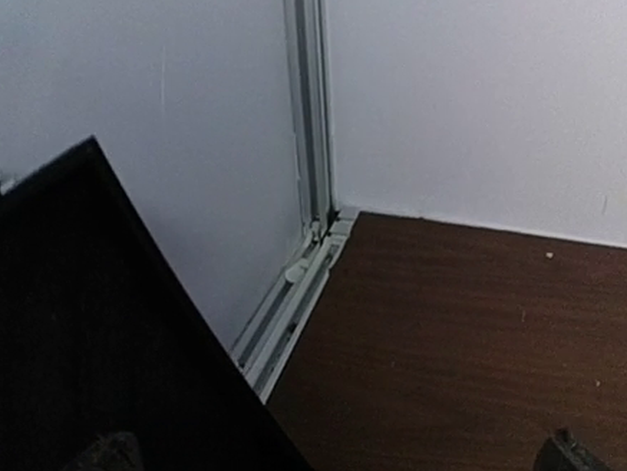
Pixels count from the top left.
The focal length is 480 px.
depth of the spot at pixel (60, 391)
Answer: 133 mm
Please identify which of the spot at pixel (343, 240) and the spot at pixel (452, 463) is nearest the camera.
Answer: The spot at pixel (452, 463)
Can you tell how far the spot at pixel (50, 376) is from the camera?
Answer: 131 mm
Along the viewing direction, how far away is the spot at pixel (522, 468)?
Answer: 259 mm
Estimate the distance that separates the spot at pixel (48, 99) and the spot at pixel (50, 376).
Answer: 129 mm
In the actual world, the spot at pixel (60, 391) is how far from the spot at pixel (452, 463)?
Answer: 235 mm
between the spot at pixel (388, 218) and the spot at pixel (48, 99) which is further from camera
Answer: The spot at pixel (388, 218)
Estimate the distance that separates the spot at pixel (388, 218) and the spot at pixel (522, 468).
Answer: 298 mm
